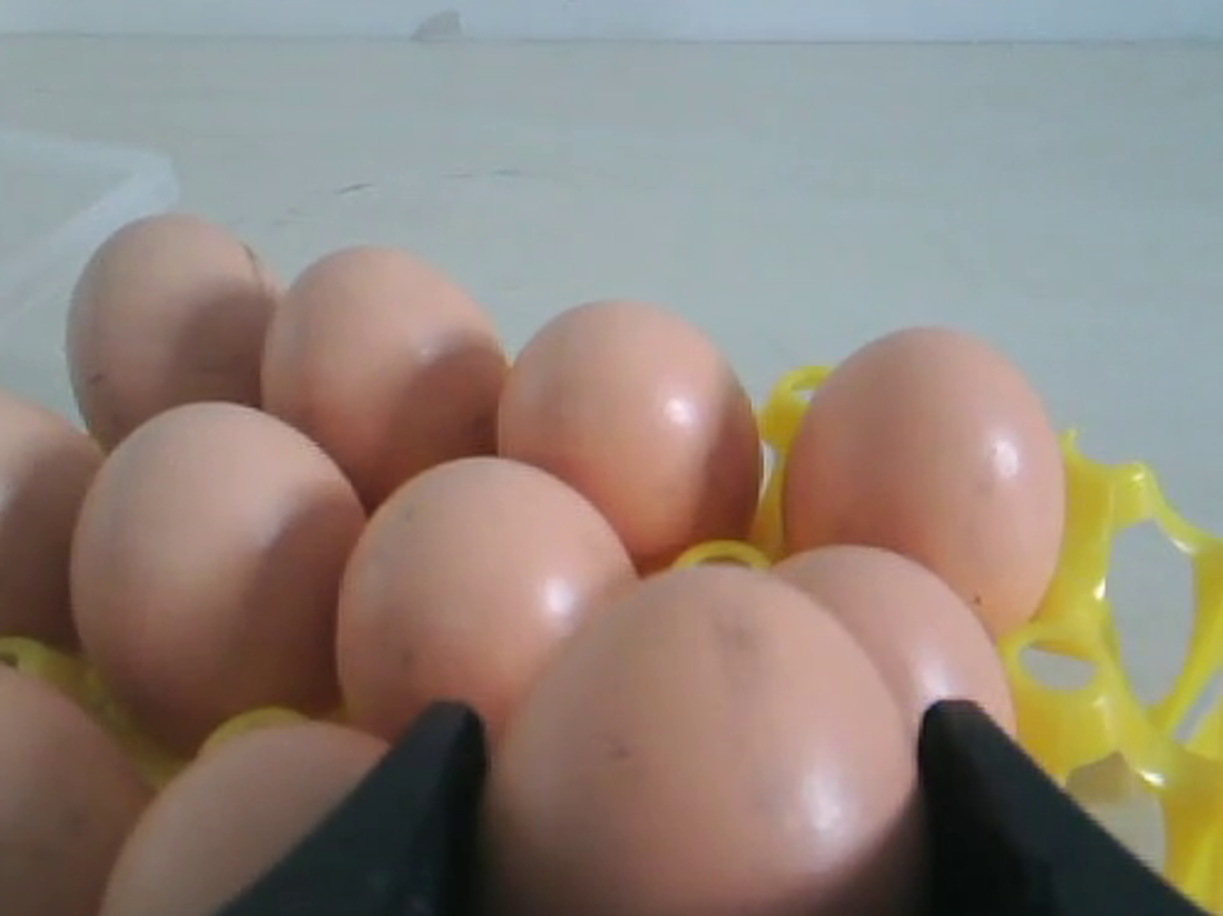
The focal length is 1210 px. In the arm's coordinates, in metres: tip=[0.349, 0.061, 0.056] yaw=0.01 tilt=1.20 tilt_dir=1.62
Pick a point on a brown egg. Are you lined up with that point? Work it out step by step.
Brown egg: at (701, 841)
Where the gripper would land if it went straight down: (701, 787)
Gap right in the picture ≈ 0.003 m
Gap up in the picture ≈ -0.020 m
Picture right, in the arm's axes = (cos(yaw), sin(yaw)) = (cos(0.01), sin(0.01)) = (1.000, 0.010)
Picture up, in the arm's axes = (-sin(yaw), cos(yaw)) = (-0.010, 1.000)
Move = gap right · picture right + gap up · picture up = 0.003 · (1.000, 0.010) + (-0.020) · (-0.010, 1.000) = (0.003, -0.020) m
New position = tip + move = (0.349, 0.061) + (0.003, -0.020) = (0.352, 0.041) m
Length of the move = √(0.003² + (-0.020)²) = 0.02022 m
Lined up (within 0.02 m)? 0.02022 ≥ 0.02, so no
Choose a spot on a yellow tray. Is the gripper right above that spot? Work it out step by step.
Yellow tray: at (1155, 642)
Where the gripper would land if it went straight down: (701, 787)
Gap right in the picture ≈ 0.078 m
Gap up in the picture ≈ 0.077 m
Picture right, in the arm's axes = (cos(yaw), sin(yaw)) = (cos(0.01), sin(0.01)) = (1.000, 0.010)
Picture up, in the arm's axes = (-sin(yaw), cos(yaw)) = (-0.010, 1.000)
Move = gap right · picture right + gap up · picture up = 0.078 · (1.000, 0.010) + 0.077 · (-0.010, 1.000) = (0.077, 0.078) m
New position = tip + move = (0.349, 0.061) + (0.077, 0.078) = (0.426, 0.139) m
Length of the move = √(0.077² + 0.078²) = 0.110 m
Lined up (within 0.02 m)? 0.110 ≥ 0.02, so no
